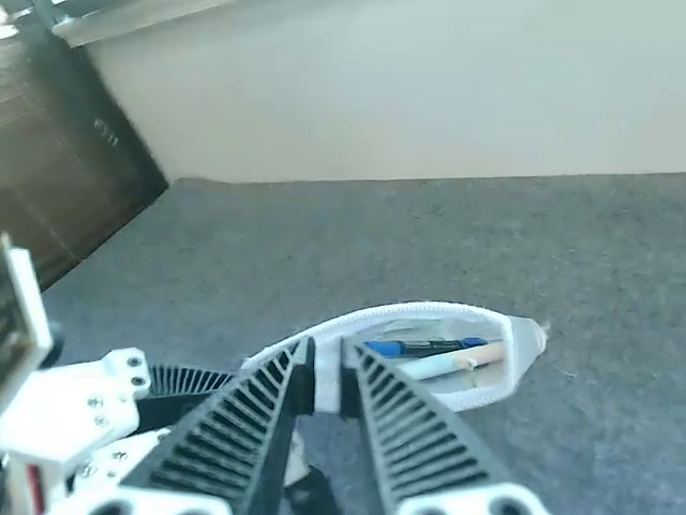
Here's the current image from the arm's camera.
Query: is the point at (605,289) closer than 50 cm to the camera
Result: yep
